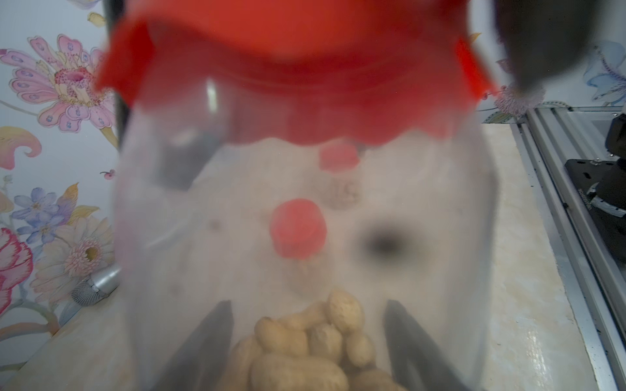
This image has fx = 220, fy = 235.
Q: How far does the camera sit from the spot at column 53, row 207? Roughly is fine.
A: 35 centimeters
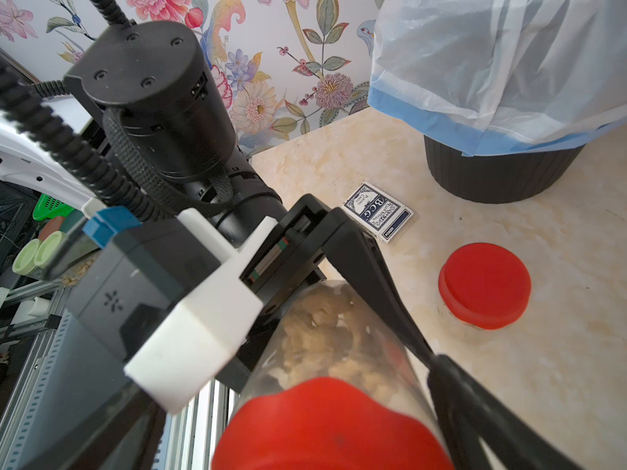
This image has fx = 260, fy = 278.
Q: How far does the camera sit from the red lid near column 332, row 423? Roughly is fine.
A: 6 centimeters
